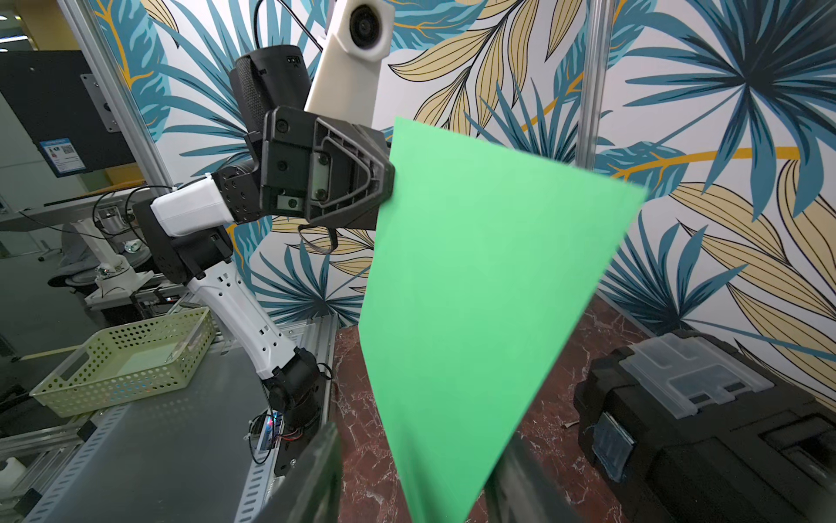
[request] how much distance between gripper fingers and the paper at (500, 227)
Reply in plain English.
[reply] The gap between the jaw tips and the paper at (500, 227) is about 2.6 inches.
